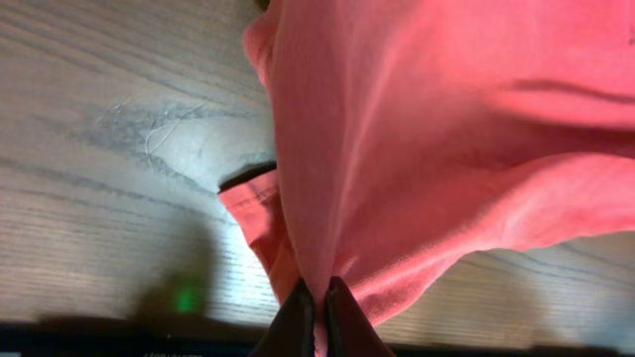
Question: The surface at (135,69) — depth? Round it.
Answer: 19 centimeters

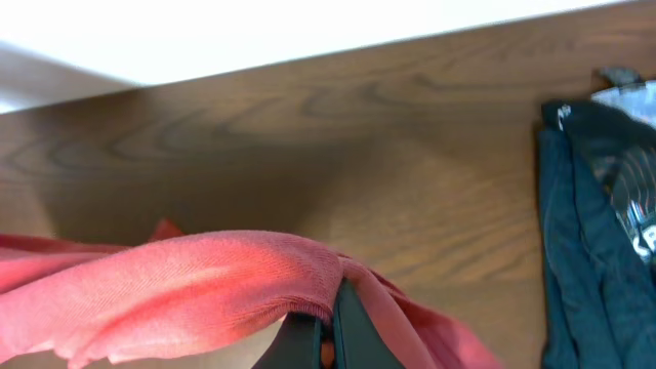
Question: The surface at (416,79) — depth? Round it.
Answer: 48 centimeters

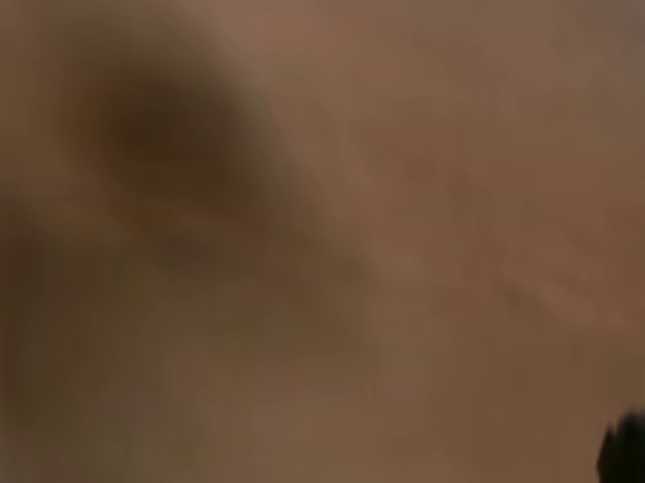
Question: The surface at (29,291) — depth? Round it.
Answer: 28 centimeters

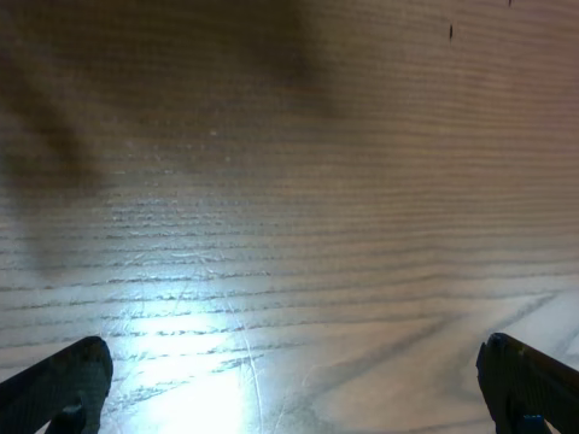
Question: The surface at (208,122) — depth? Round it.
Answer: 15 centimeters

